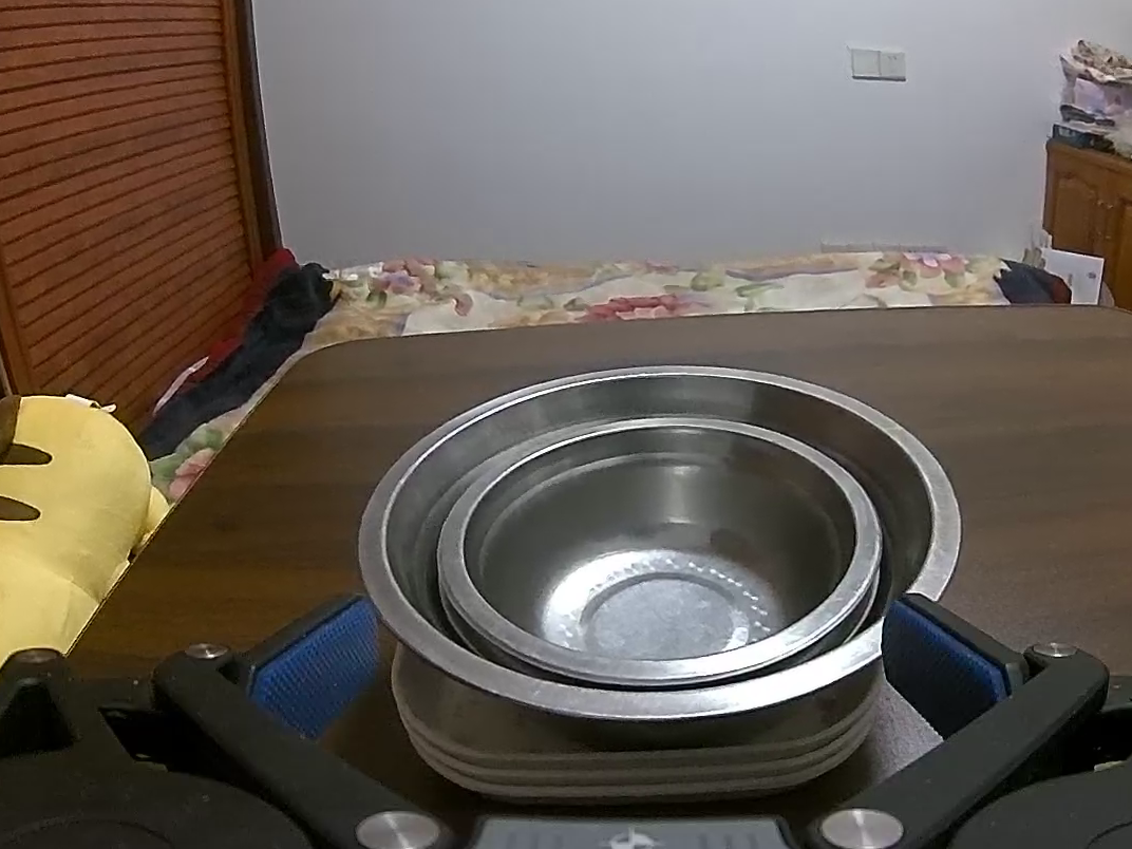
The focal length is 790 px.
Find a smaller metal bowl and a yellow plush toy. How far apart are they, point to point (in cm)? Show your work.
Smaller metal bowl: pixel (648, 552), depth ≈ 27.1 cm
Yellow plush toy: pixel (21, 528), depth ≈ 53.4 cm
Gap in the image plane ≈ 55.6 cm
Depth gap = 53.4 − 27.1 = 26.3 cm
Distance = √(gap in the image plane² + depth gap²) = √(55.6² + 26.3²) = 61.5 cm
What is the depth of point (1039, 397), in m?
0.441
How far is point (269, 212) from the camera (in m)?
1.328
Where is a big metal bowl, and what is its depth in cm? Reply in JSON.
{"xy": [906, 486], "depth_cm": 22.7}
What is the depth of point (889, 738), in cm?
21.9
